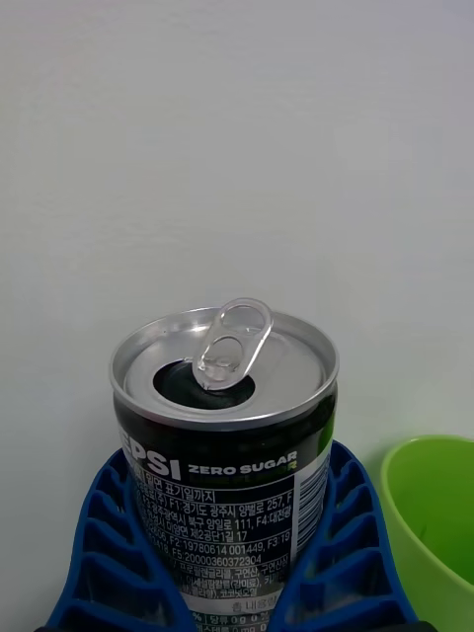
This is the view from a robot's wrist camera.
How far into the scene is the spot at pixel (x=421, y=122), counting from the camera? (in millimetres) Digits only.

220

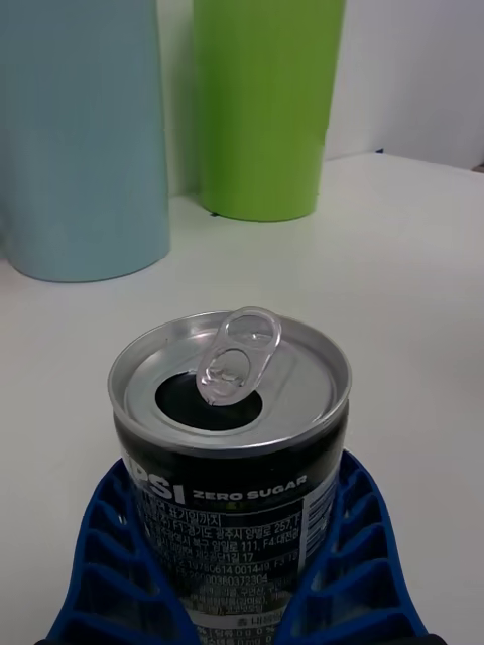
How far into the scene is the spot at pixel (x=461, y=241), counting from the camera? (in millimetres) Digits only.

426

